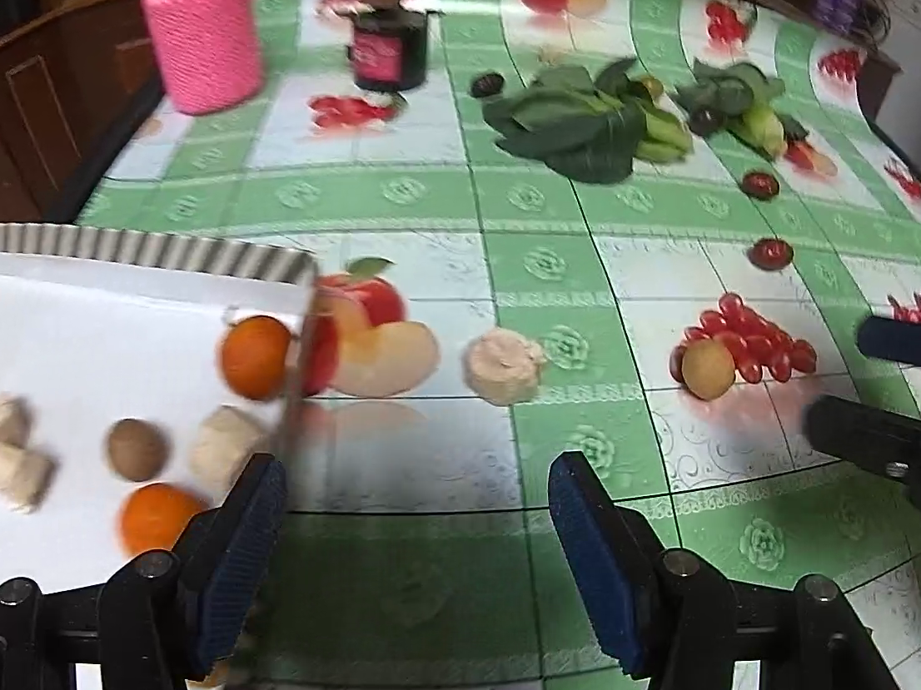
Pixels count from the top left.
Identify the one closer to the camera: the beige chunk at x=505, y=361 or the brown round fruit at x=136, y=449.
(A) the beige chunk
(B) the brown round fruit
B
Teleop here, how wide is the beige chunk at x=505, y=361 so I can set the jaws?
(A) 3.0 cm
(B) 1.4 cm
A
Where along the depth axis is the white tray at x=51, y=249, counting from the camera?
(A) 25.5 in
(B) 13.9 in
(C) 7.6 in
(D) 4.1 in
C
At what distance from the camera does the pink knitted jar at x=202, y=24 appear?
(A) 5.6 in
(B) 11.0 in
B
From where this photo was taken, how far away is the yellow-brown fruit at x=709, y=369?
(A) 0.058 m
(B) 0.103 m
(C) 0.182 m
C
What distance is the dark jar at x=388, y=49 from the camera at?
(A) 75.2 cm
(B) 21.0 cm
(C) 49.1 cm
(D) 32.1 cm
D
